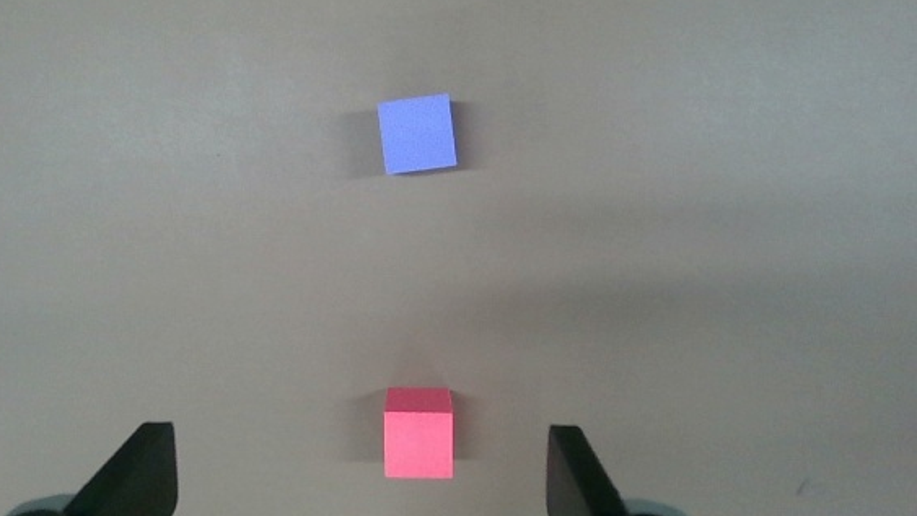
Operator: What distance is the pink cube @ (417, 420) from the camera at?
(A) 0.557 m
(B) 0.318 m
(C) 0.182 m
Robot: A
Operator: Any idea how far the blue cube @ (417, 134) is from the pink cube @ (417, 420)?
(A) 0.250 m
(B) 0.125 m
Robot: A
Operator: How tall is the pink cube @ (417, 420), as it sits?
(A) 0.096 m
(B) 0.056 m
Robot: B
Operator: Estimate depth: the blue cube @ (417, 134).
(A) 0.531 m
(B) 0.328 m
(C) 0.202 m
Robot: A
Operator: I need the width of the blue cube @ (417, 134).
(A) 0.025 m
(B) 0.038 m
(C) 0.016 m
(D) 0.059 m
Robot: D
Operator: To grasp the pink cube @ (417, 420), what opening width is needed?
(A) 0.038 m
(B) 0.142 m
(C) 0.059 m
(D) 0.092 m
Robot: C
